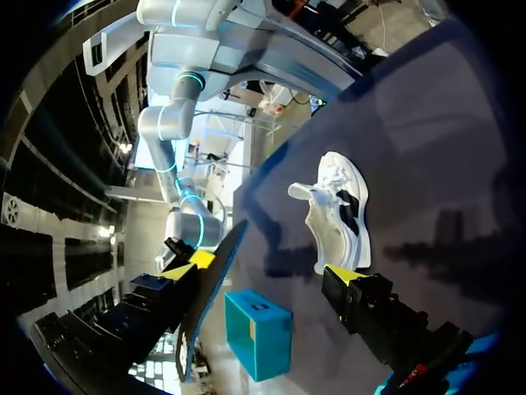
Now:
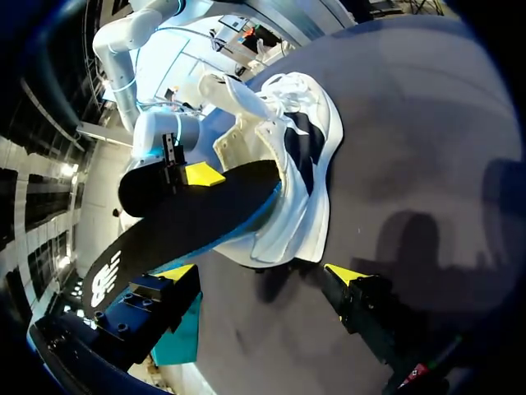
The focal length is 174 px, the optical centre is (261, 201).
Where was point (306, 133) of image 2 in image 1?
[349, 203]
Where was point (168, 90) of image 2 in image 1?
[190, 145]
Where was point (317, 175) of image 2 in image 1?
[359, 224]
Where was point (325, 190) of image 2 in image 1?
[364, 229]
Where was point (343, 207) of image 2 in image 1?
[375, 235]
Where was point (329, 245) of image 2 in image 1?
[372, 257]
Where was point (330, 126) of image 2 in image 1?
[360, 192]
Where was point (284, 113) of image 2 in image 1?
[336, 195]
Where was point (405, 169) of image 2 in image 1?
[402, 207]
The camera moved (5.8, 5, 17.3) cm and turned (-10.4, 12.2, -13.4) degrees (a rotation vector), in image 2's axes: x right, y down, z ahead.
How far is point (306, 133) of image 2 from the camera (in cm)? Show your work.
In image 1: (349, 203)
Lens distortion: too large to triangulate
Estimated depth ~ 17.3 cm
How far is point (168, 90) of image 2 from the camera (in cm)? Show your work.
In image 1: (190, 145)
Lens distortion: too large to triangulate
Estimated depth ~ 280.3 cm
